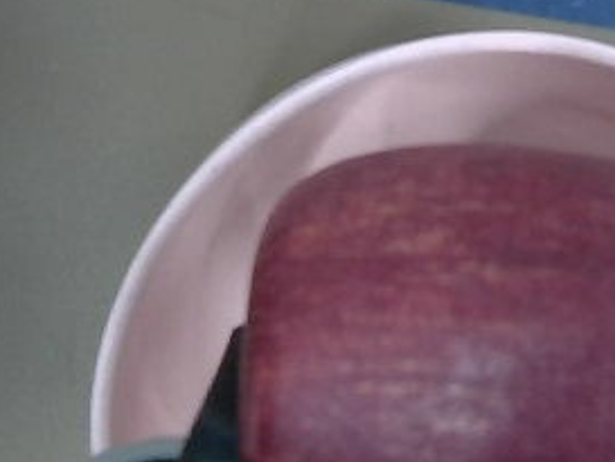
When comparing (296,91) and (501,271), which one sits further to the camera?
(296,91)

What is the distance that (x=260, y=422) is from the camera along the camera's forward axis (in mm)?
119

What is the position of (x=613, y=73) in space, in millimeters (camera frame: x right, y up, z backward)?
(62, 32, -208)

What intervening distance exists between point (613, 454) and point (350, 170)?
0.049m

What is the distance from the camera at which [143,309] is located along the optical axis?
0.608ft

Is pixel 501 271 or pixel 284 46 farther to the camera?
pixel 284 46

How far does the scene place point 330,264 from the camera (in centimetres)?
12.5

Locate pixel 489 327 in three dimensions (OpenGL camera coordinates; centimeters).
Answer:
(2.0, -1.1, -11.4)

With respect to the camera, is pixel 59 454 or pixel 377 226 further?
pixel 59 454

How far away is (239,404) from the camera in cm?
12.6

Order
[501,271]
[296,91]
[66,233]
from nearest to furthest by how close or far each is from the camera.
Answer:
[501,271]
[296,91]
[66,233]

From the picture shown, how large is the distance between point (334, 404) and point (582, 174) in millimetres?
42

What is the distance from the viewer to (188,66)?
0.665ft

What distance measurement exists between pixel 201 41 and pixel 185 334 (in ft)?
0.179

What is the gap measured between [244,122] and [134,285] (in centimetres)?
3.3

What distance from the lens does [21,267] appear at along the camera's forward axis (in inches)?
8.36

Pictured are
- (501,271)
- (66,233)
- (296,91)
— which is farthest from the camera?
(66,233)

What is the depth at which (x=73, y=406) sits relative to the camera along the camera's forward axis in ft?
0.734

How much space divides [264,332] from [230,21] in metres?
0.092

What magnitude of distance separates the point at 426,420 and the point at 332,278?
21 millimetres

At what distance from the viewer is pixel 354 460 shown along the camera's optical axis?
113 mm

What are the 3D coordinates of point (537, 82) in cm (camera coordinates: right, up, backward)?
(4.6, 2.9, -20.5)

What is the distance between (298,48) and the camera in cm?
20.4
